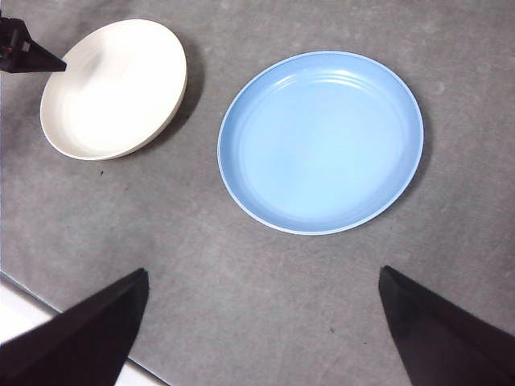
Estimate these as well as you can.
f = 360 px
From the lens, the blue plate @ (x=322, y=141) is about 377 mm away.
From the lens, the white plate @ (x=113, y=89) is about 472 mm away.
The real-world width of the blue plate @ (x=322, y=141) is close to 199 mm.
